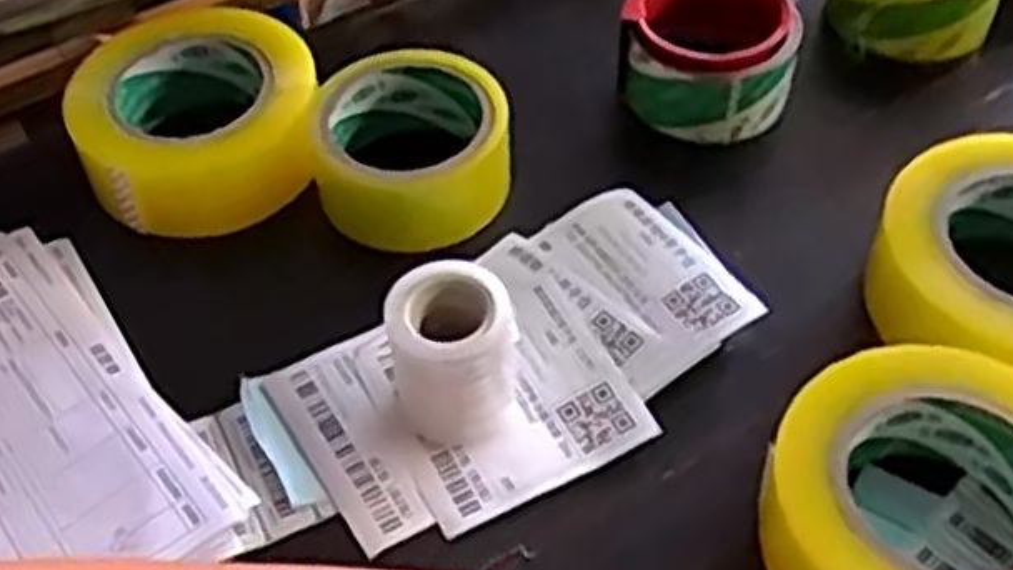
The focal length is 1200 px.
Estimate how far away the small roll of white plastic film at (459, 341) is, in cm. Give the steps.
Endpoints: (450, 259), (450, 446)
Real span ≈ 7.8 cm
Span in pixels = 446 − 259 = 187 px
Depth = focal length × real span ÷ span in pixels = 1200 × 7.8 ÷ 187 = 50.1 cm
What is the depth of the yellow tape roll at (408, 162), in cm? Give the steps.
Endpoints: (410, 47), (410, 254)
Real span ≈ 10.3 cm
Span in pixels = 254 − 47 = 207 px
Depth = focal length × real span ÷ span in pixels = 1200 × 10.3 ÷ 207 = 59.7 cm
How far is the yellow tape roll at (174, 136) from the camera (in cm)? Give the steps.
Endpoints: (61, 103), (312, 103)
Real span ≈ 13.1 cm
Span in pixels = 312 − 61 = 251 px
Depth = focal length × real span ÷ span in pixels = 1200 × 13.1 ÷ 251 = 62.6 cm
